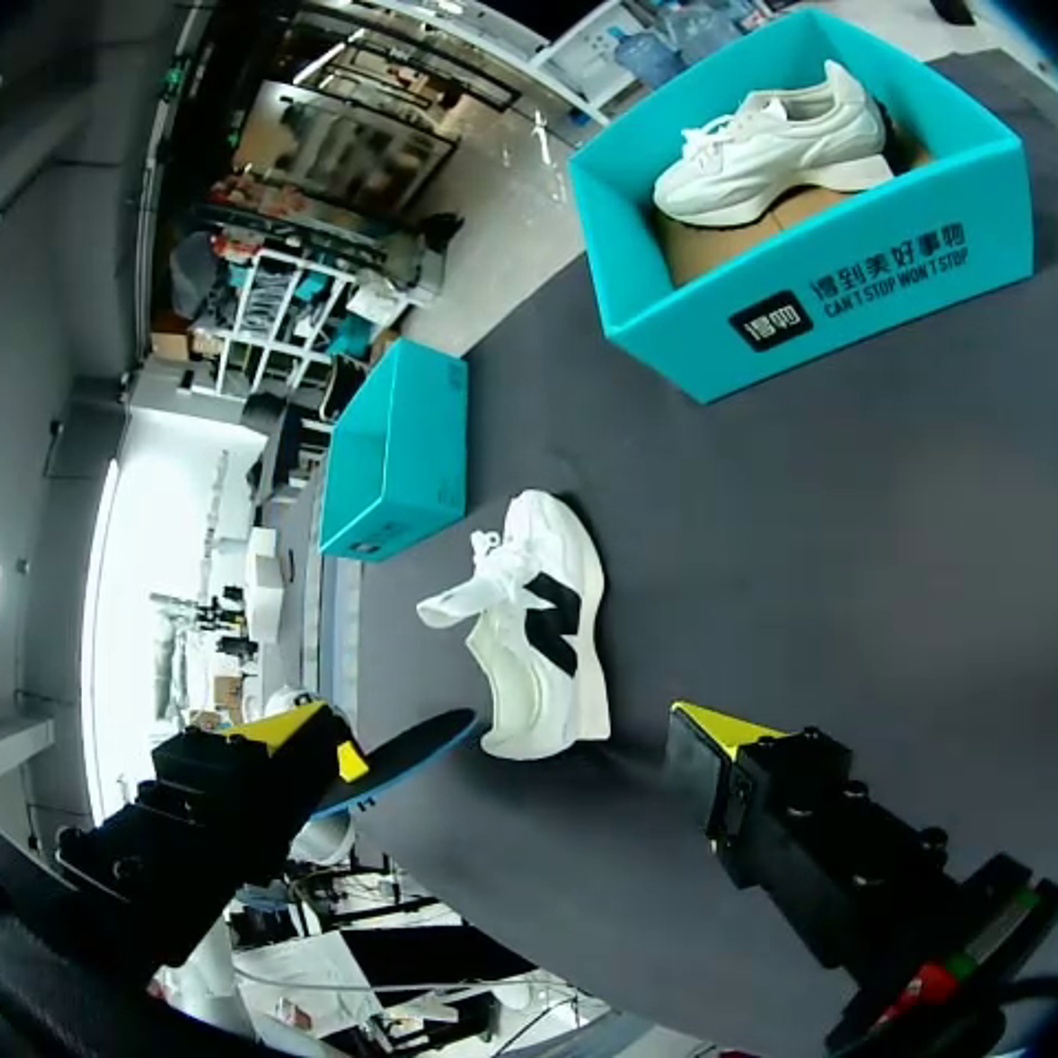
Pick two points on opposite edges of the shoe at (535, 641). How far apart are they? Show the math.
Real size ≈ 23.7 cm
Opposite edges: (484, 533), (581, 737)
Size in pixels = √((581 - 484)² + (737 - 533)²) = 226 px
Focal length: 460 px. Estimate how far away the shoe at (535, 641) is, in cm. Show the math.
Distance from the camera = focal length × real size / size in pixels = 460 × 23.7 / 226 = 48.2 cm
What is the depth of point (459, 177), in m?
3.288
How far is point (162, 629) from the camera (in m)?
1.415
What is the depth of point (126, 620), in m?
3.328
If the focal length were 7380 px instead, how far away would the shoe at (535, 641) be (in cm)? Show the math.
Distance from the camera = focal length × real size / size in pixels = 7380 × 23.7 / 226 = 773.9 cm
